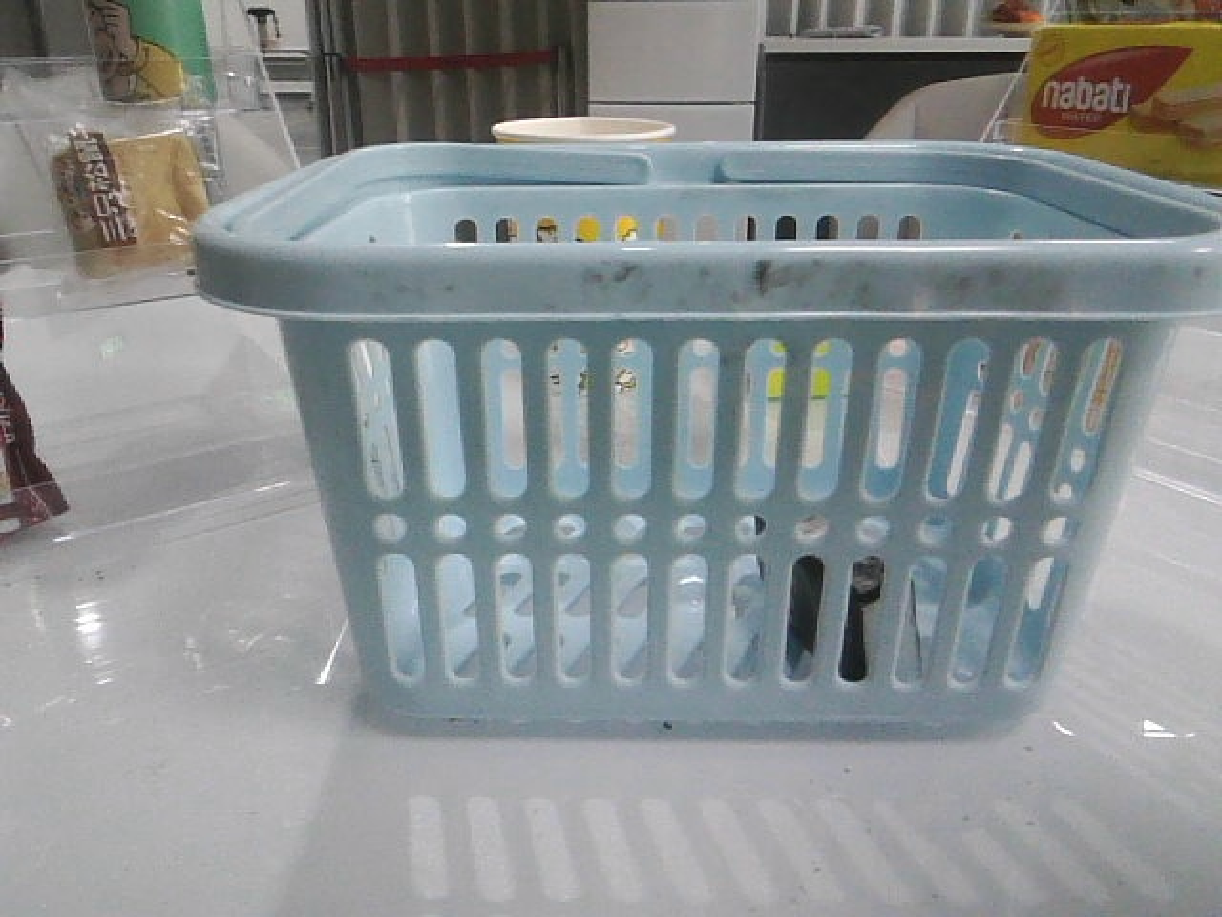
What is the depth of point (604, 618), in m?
0.313
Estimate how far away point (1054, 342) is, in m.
0.267
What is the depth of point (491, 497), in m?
0.293
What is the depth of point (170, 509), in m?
0.502
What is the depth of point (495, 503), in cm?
29.4
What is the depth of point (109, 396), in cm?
65.8
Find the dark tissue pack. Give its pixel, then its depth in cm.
(852, 665), 32.6 cm
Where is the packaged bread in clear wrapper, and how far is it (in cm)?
(132, 205), 53.5 cm
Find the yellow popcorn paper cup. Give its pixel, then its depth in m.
(581, 130), 0.681 m
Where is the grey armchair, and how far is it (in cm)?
(986, 107), 165.7 cm
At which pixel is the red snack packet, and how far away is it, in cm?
(31, 493), 46.6 cm
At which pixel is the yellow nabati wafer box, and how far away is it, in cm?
(1140, 98), 59.1 cm
